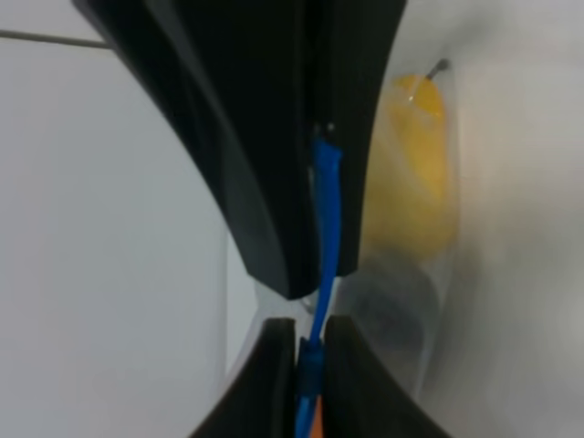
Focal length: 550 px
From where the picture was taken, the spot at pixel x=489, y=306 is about 0.218 metres away.
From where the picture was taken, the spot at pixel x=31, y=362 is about 0.493 metres away.
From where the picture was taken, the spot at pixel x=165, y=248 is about 0.512 metres away.
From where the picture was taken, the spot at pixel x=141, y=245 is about 0.510 metres away.
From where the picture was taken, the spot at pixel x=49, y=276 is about 0.505 metres away.
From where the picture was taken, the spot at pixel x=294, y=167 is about 0.079 metres away.
